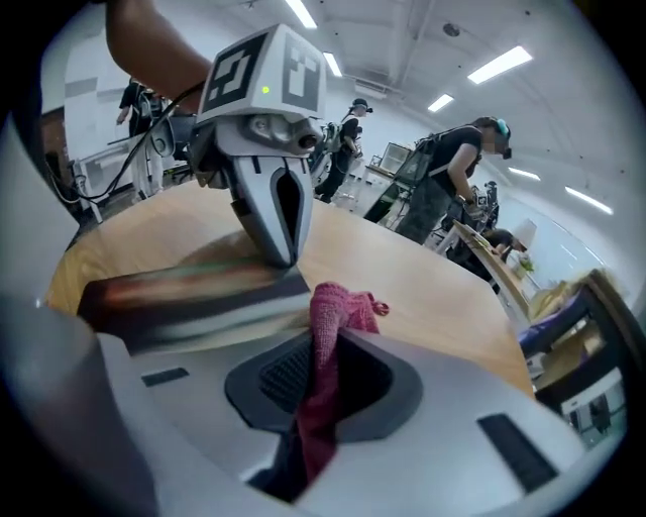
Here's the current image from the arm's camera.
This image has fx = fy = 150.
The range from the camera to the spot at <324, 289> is 113 mm.
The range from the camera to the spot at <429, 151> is 653 mm.
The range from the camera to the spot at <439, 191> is 723 mm.
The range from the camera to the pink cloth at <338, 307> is 106 mm.
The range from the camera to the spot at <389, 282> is 192 mm.
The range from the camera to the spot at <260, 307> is 117 mm.
